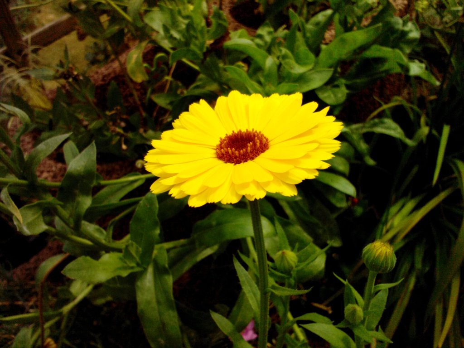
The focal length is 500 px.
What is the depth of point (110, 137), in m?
0.267
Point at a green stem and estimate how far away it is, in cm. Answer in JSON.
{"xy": [70, 237], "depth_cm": 20.3}
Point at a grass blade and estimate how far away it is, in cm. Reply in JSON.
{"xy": [441, 152], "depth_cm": 23.6}
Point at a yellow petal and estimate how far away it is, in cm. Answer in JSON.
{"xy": [181, 157], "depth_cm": 16.3}
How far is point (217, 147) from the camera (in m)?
0.175
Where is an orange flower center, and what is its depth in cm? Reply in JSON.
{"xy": [241, 146], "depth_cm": 17.1}
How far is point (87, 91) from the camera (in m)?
0.259
